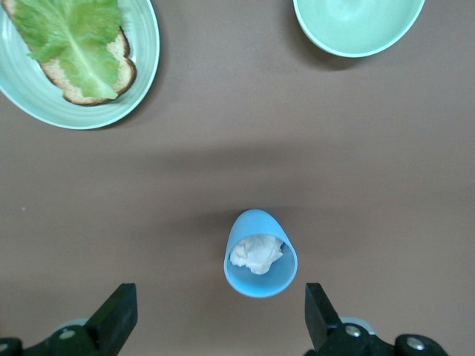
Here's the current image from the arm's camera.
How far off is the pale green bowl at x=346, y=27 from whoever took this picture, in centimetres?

33.2 cm

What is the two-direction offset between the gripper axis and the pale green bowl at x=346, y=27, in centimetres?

Right 13.5 cm / up 22.5 cm

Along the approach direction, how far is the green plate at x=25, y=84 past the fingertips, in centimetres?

18.5 cm

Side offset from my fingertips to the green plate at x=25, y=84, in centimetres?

Left 24.2 cm

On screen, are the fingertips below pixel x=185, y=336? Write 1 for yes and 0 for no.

0

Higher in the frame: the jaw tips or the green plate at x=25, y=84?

The green plate at x=25, y=84

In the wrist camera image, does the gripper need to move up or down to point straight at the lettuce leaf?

Up

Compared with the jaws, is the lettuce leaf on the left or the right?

Left

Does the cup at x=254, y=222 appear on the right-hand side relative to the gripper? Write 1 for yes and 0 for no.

1

